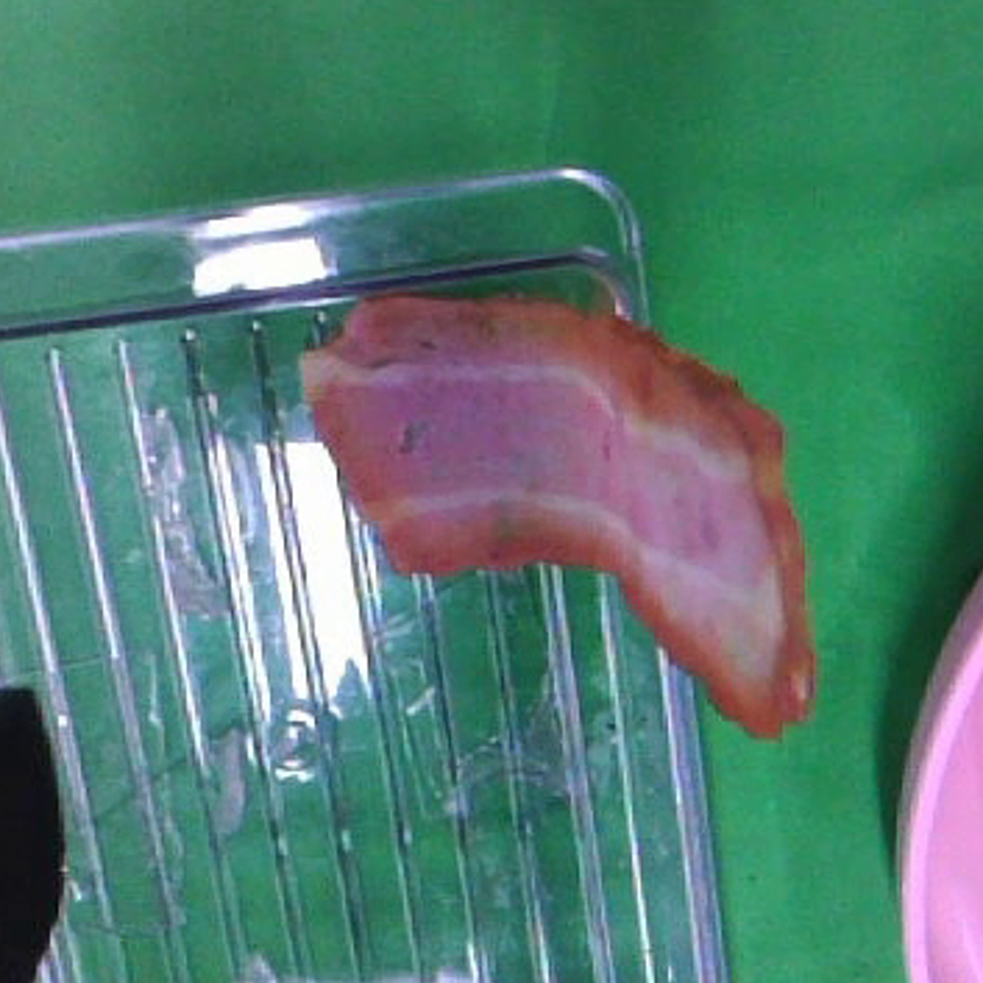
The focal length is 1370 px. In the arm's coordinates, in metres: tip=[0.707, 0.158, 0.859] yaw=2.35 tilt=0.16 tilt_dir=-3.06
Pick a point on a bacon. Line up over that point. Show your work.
Bacon: at (508, 433)
Going straight down, the gripper lands at: (519, 438)
Gap right in the image ≈ -0.001 m
Gap up in the image ≈ 0.001 m
Image right, in the arm's axes = (cos(yaw), sin(yaw)) = (cos(2.35), sin(2.35)) = (-0.703, 0.711)
Image up, in the arm's axes = (-sin(yaw), cos(yaw)) = (-0.711, -0.703)
Move = gap right * image right + gap up * image up = -0.001 * (-0.703, 0.711) + 0.001 * (-0.711, -0.703) = (0.000, -0.001) m
Goal = tip + move = (0.707, 0.158) + (0.000, -0.001) = (0.707, 0.157) m
Distance to move = sqrt(0.000^2 + (-0.001)^2) = 0.001 m
Already lined up (within 0.02 m)? 0.001 < 0.02, so yes
